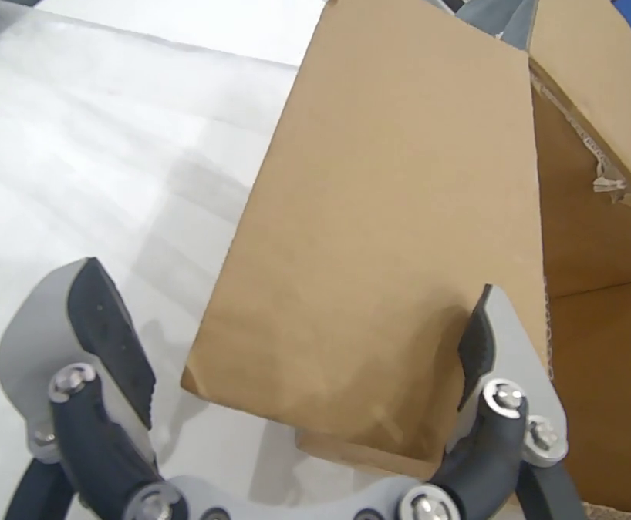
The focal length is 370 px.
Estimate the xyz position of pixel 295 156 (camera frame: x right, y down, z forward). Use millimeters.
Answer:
(-7, -37, 133)

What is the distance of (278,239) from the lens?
4.78 inches

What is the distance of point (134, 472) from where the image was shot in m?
0.065

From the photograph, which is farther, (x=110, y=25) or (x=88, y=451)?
(x=110, y=25)

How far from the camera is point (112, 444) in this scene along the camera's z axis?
68mm

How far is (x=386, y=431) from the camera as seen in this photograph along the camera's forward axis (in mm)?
114

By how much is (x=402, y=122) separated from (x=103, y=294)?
12.7 centimetres

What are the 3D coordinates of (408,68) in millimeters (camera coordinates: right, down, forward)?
(41, -85, 167)

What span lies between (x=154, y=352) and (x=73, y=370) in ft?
0.464

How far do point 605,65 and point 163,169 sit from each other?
31.8cm

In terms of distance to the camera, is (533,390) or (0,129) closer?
(533,390)

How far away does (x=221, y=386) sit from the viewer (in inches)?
4.04

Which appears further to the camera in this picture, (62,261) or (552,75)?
(552,75)

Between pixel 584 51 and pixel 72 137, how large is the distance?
0.337 m

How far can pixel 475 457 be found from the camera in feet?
0.236

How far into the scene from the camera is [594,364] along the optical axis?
382 mm

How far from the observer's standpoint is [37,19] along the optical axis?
22.0cm
